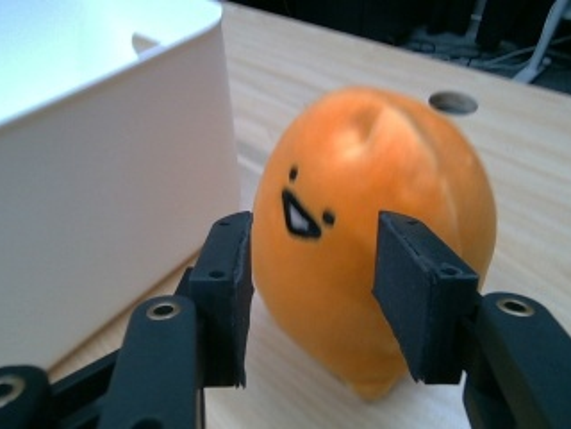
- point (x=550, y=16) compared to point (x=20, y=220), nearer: Point (x=20, y=220).
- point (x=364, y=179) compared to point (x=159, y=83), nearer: Point (x=364, y=179).
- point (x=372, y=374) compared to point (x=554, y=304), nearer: Point (x=372, y=374).
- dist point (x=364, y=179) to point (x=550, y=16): 186.0 centimeters.
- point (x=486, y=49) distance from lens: 188.5 centimeters.
